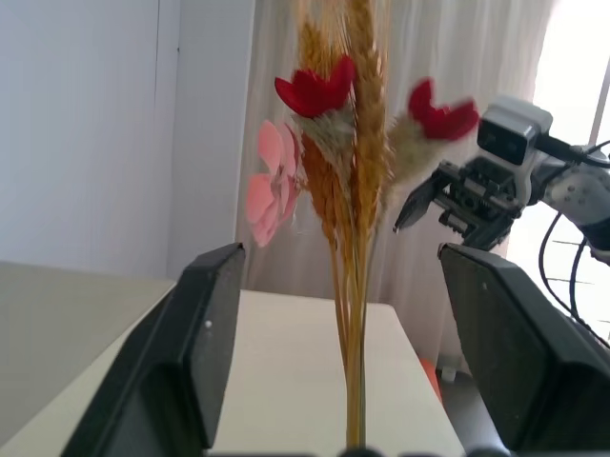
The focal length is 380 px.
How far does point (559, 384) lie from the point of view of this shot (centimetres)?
6.1
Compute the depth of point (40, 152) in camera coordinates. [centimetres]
83.1
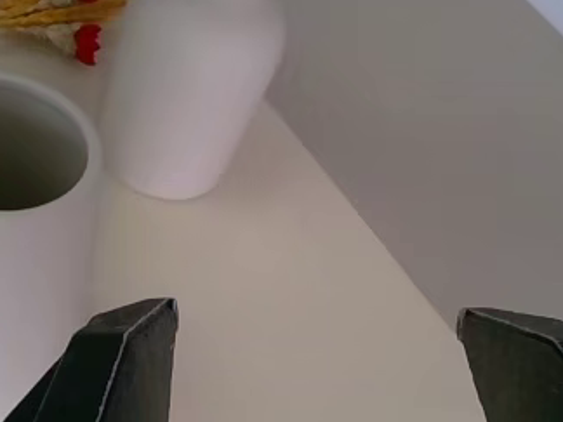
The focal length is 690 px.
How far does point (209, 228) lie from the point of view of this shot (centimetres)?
39.3
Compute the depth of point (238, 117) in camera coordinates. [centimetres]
36.2
